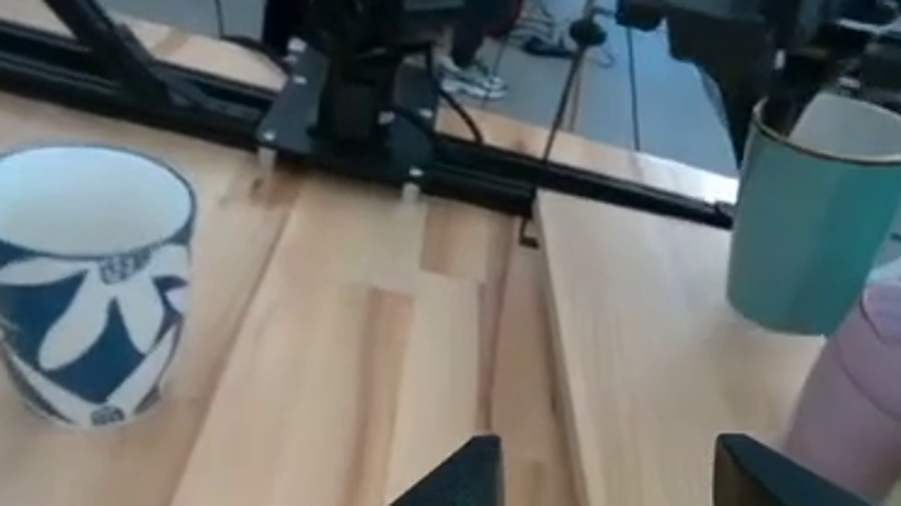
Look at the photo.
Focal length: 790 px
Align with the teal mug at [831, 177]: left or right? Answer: Right
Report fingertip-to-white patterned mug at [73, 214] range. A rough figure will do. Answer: 0.33 m
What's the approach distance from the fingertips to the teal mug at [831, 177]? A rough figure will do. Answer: 0.30 m
